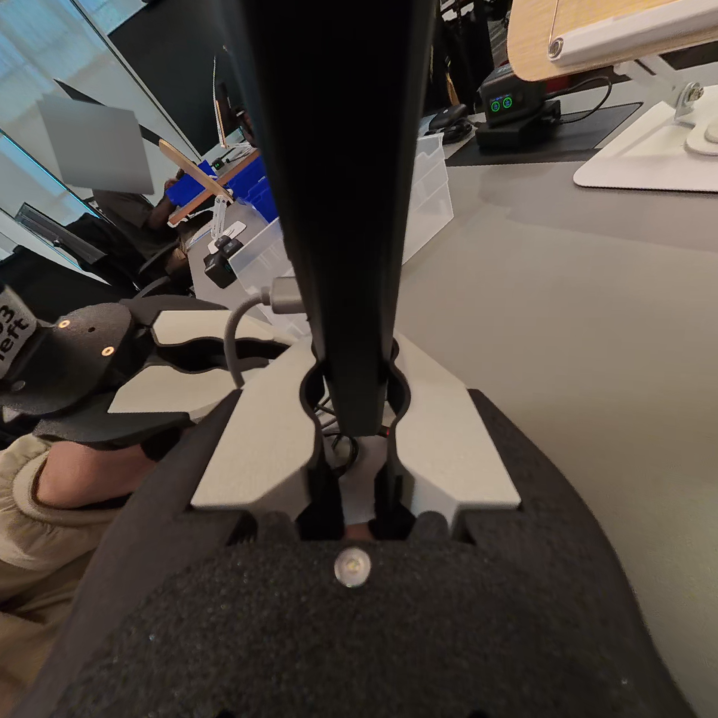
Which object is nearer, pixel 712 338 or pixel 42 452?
pixel 712 338

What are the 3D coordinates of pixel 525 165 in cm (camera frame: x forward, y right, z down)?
(41.5, 23.0, -26.7)

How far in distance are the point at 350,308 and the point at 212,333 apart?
0.13 meters

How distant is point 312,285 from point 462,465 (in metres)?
0.05

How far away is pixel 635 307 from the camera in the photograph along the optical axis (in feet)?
0.73

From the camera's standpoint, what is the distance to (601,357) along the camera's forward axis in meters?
0.21

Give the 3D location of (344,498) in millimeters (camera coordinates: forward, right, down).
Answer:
(243, -12, 112)

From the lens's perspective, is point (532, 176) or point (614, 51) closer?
point (614, 51)

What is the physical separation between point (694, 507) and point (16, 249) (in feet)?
5.93

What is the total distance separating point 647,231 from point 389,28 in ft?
1.11

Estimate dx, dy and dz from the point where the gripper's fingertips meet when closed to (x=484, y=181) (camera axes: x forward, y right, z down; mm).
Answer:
(290, 185, -245)

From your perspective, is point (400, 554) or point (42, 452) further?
point (42, 452)

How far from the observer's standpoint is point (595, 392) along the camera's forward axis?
0.659 ft

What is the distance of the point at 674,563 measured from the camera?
0.14m

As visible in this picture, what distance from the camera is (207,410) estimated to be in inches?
5.65

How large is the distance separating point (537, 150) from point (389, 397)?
49.9cm

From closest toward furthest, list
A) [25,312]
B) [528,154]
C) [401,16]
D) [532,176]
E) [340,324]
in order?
[401,16]
[340,324]
[25,312]
[532,176]
[528,154]

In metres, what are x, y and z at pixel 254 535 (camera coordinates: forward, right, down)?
(0.065, -0.022, 0.038)

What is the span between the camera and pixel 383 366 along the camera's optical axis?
103 mm

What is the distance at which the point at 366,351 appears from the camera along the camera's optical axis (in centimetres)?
9.1

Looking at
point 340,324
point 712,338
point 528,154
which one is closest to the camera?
point 340,324

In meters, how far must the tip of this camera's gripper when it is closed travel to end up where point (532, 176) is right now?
0.40

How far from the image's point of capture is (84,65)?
336.6cm

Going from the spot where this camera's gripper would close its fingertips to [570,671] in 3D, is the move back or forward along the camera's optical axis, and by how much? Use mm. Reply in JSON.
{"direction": "back", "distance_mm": 113}

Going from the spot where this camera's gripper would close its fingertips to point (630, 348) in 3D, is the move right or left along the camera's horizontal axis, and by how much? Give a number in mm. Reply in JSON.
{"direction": "right", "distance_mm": 188}

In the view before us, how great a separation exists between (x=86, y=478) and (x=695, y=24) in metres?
0.47

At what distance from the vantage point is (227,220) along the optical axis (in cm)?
140.7
